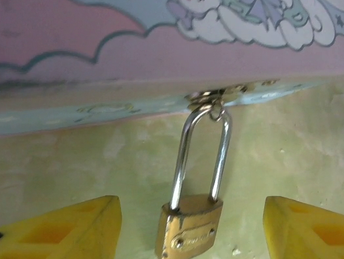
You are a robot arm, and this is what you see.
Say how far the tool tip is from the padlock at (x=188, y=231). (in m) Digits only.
0.027
